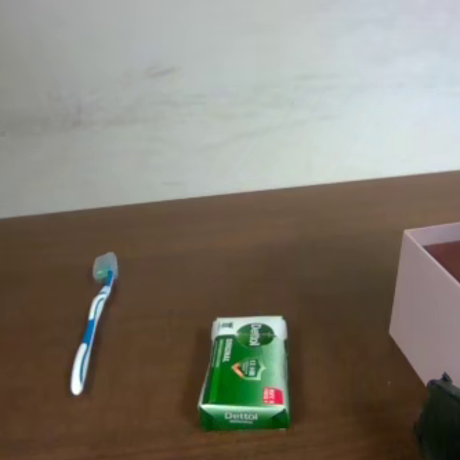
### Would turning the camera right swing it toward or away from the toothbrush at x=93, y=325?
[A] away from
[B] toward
[A]

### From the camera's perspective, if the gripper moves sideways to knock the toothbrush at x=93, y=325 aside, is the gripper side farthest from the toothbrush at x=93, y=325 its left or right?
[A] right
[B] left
[A]

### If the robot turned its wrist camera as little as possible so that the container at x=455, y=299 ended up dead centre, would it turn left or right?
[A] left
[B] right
[B]

